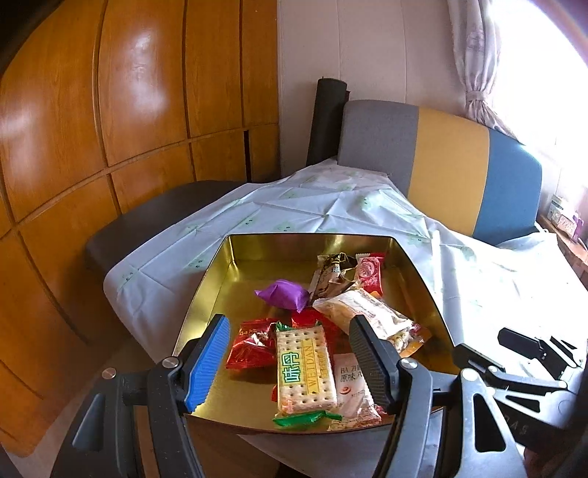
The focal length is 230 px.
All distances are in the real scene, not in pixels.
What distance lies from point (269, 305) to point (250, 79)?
1.232 metres

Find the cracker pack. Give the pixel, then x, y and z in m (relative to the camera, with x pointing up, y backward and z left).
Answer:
(306, 370), at (-0.100, -0.181, -0.015)

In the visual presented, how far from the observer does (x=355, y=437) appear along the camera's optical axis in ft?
0.488

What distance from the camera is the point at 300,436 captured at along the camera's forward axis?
155 millimetres

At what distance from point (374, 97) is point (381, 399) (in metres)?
1.391

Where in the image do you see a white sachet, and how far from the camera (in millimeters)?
[355, 382], 177 millimeters

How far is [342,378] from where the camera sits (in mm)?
187

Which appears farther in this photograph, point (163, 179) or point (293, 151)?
point (293, 151)

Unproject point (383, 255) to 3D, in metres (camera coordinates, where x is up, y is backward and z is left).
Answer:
(0.003, -0.328, -0.146)

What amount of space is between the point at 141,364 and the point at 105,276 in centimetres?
65.2

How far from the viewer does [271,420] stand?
0.171m

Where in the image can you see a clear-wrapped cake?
(368, 314)

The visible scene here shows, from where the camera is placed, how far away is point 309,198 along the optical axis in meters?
0.556

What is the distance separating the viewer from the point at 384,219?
1.576 ft

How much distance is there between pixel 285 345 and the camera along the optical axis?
0.204 m

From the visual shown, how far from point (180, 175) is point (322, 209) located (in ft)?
2.116

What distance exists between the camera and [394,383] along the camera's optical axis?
0.063 m

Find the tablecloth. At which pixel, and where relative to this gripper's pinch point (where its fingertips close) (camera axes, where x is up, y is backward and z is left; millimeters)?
[294, 206], offset (157, -406, -14)

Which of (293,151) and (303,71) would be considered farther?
(293,151)

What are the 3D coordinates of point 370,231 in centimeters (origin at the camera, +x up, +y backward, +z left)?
(5.2, -43.7, -16.6)

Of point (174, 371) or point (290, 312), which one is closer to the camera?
point (174, 371)

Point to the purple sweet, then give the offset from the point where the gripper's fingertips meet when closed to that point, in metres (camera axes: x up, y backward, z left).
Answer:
(282, 294), offset (-0.010, -0.133, 0.007)
